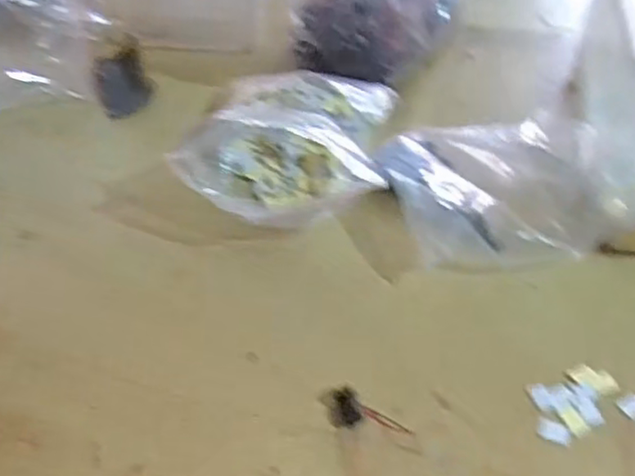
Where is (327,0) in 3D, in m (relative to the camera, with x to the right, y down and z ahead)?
(0.008, -0.187, 0.515)

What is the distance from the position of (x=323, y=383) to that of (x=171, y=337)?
100 millimetres

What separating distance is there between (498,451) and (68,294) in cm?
28.4

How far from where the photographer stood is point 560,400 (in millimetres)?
375

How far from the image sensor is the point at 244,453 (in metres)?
0.354

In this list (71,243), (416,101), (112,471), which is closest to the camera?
(112,471)

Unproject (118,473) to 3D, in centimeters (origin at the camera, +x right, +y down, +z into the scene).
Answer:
(-10.6, 12.5, 34.7)

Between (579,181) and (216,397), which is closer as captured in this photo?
(216,397)

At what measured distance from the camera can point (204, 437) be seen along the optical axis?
361 mm

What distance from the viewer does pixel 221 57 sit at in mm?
609

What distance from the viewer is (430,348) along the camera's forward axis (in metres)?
0.401

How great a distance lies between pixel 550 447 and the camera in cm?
35.9

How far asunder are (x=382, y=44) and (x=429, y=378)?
0.916 ft

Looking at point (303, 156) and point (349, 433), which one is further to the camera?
point (303, 156)

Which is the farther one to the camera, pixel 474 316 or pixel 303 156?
pixel 303 156

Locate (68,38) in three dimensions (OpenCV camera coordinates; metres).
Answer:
(-0.239, -0.192, 0.627)

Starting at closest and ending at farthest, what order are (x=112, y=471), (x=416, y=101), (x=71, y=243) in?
(x=112, y=471)
(x=71, y=243)
(x=416, y=101)

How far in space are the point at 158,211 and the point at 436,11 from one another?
11.78 inches

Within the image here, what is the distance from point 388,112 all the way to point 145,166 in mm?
198

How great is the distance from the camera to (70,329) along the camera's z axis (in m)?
0.412

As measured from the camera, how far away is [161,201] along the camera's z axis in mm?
490

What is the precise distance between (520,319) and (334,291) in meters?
0.119

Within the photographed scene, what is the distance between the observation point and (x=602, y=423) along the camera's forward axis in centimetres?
36.6
